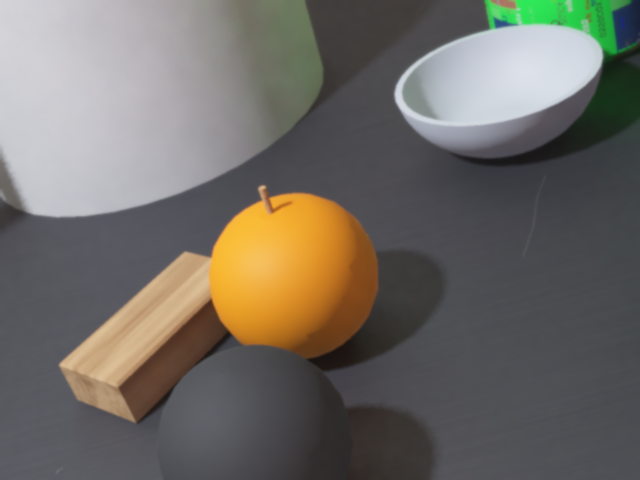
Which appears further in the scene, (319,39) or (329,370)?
(319,39)

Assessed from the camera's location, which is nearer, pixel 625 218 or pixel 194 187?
pixel 625 218

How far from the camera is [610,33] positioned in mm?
480

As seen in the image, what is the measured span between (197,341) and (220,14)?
16.8cm

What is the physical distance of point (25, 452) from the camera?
0.375 m

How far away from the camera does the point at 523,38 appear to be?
1.576 ft

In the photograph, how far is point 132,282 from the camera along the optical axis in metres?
0.450

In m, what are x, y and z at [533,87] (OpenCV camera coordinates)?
(0.098, -0.070, 0.479)

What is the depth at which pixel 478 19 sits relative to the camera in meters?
0.576

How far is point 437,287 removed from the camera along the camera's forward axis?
15.24 inches

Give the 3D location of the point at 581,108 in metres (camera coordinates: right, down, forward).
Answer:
(0.107, -0.054, 0.427)

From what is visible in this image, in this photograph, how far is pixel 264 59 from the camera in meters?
0.505

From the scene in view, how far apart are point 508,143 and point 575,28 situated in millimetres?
90

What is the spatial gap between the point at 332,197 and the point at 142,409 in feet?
0.456

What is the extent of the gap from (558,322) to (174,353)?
13.7cm

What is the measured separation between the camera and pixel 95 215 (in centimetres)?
51.0

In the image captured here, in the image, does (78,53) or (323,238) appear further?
(78,53)

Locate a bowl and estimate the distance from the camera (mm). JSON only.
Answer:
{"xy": [501, 89], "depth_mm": 485}
